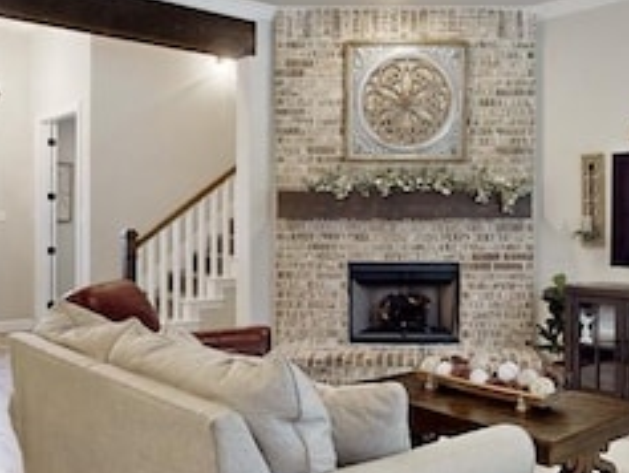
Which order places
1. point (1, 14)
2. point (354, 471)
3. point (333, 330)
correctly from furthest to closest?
point (333, 330), point (1, 14), point (354, 471)

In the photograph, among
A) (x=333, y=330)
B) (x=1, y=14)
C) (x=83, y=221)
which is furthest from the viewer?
(x=83, y=221)

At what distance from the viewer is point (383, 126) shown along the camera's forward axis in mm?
5502

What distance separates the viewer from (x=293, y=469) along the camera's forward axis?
173 centimetres

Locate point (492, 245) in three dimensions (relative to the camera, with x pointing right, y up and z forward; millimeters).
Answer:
(1368, -68, 5401)

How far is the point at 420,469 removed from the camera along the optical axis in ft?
5.97

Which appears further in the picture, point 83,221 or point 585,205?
point 83,221

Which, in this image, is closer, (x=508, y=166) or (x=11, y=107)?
(x=508, y=166)

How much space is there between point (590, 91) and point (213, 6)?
2.77 metres

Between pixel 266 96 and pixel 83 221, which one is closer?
pixel 266 96

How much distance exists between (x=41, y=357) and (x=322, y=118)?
11.5ft

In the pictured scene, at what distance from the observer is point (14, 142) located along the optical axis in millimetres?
8525

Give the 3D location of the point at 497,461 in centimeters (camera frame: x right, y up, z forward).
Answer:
(51, -61, 196)

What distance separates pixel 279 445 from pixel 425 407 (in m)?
1.45

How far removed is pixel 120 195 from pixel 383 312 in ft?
10.7

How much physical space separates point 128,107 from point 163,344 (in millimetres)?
5936

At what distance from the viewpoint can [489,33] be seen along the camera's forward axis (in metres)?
5.37

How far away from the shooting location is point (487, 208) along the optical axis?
533 centimetres

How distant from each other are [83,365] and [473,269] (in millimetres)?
3727

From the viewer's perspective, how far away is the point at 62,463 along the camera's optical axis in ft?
7.81

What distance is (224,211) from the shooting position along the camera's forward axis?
20.9 ft

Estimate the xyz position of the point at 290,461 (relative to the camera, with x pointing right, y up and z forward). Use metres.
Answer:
(-0.04, -0.52, 1.72)

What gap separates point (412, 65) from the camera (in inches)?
214
